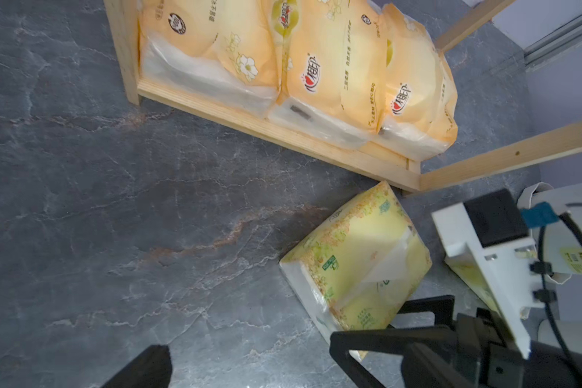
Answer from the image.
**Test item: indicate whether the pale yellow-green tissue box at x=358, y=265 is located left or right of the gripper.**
right

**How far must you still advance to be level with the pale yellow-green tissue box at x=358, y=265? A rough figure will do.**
108mm

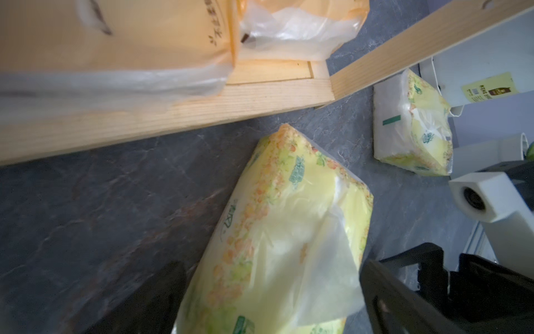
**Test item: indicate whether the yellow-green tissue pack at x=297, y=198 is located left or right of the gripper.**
right

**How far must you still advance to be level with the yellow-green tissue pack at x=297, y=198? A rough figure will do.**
24mm

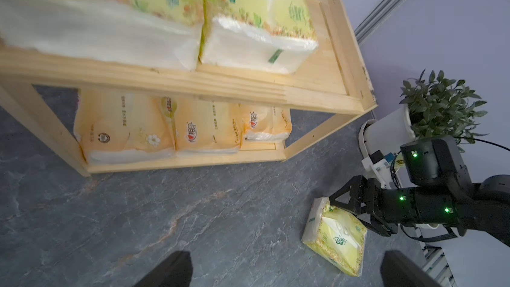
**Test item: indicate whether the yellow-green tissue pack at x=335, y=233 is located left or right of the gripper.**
right

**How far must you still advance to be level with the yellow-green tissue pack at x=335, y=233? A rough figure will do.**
214mm

